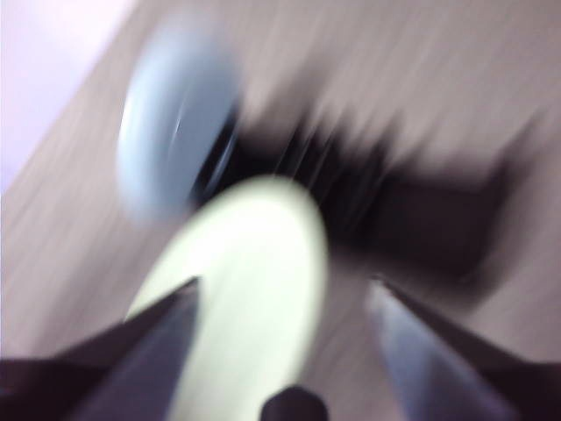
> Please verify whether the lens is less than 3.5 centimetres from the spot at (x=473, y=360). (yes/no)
no
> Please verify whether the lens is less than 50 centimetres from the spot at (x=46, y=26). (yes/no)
no
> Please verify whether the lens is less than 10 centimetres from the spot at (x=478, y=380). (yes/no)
yes
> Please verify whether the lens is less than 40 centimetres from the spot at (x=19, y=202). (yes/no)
no
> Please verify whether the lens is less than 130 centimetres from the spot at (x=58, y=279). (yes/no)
yes
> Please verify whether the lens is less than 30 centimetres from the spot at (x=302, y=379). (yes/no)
no
